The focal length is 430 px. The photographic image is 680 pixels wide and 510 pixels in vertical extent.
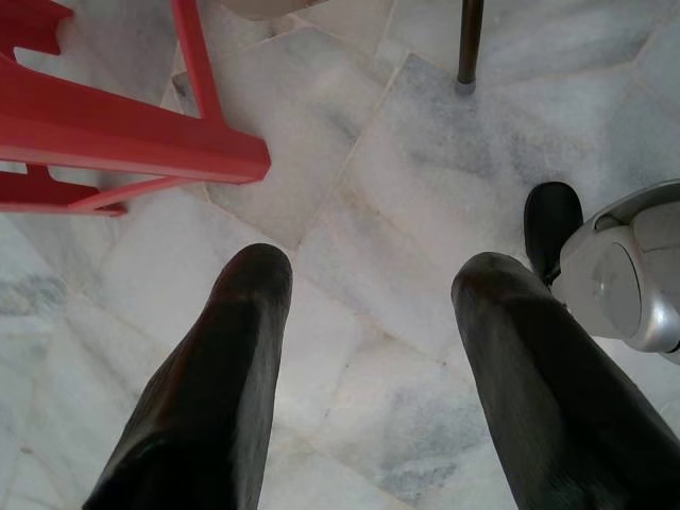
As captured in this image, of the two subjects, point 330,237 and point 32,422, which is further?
point 32,422

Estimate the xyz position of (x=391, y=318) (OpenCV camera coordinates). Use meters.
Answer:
(0.073, 0.097, 0.645)

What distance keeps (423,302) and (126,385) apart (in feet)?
1.954

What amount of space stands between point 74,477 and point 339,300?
756mm

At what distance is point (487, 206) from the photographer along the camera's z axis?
1.922 ft

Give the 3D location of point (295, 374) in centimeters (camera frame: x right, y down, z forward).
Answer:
(-7.8, 19.9, 70.6)

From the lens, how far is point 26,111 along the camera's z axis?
32.5 cm

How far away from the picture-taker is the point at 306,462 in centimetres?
73.4

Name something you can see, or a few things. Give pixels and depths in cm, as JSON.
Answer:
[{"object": "red chair", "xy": [117, 138], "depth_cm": 39.8}, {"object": "table leg", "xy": [468, 41], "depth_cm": 45.9}]

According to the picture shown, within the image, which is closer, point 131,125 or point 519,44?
point 131,125

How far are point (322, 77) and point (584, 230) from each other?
421 millimetres

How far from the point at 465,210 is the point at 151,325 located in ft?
1.898

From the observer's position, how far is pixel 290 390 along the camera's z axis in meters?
0.715

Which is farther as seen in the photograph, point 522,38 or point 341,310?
point 341,310

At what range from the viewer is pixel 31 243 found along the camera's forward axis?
2.675ft

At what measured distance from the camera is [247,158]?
1.959ft

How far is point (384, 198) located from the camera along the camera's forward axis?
617 mm

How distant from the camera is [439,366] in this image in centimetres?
63.8
